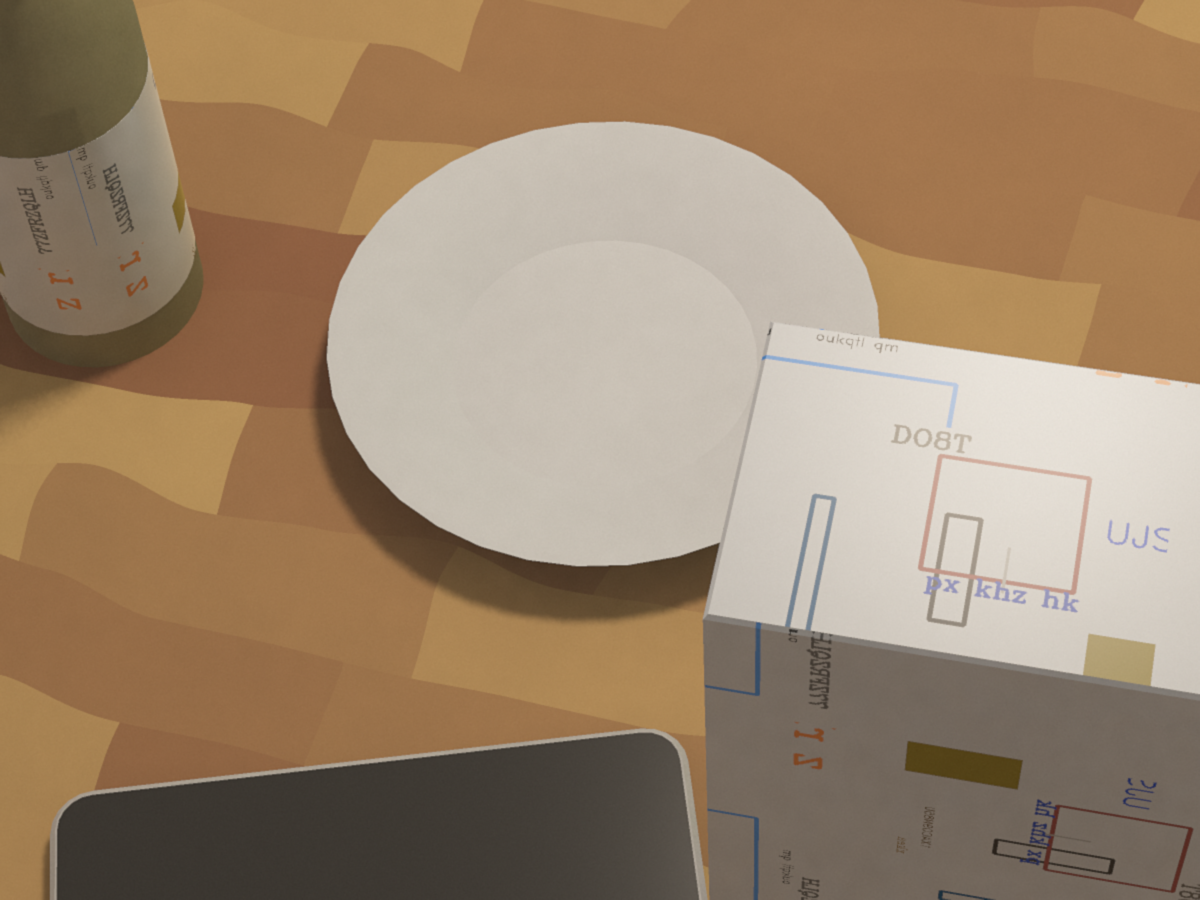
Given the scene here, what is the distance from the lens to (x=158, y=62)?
841 mm

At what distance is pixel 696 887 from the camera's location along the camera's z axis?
672mm

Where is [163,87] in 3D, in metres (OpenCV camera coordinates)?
(-0.130, -0.108, 0.836)

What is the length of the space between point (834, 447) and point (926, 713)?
4.9cm

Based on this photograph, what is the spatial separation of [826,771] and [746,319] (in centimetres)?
27.8

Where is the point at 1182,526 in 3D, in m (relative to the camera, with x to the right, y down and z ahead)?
(0.100, 0.013, 0.481)

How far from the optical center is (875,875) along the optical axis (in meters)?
0.54

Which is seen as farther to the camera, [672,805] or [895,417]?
[672,805]

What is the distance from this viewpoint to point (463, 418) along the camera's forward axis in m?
0.76

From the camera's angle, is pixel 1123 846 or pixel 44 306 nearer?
pixel 1123 846

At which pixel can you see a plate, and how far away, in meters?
(581, 335), 0.772 meters

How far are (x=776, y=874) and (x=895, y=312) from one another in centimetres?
26.1

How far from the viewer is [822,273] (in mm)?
768

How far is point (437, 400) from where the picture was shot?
758mm

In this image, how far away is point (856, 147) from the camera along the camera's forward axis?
0.81m

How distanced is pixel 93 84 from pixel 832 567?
0.962 feet

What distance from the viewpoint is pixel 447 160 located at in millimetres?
815

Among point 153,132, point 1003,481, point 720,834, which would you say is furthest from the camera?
point 153,132
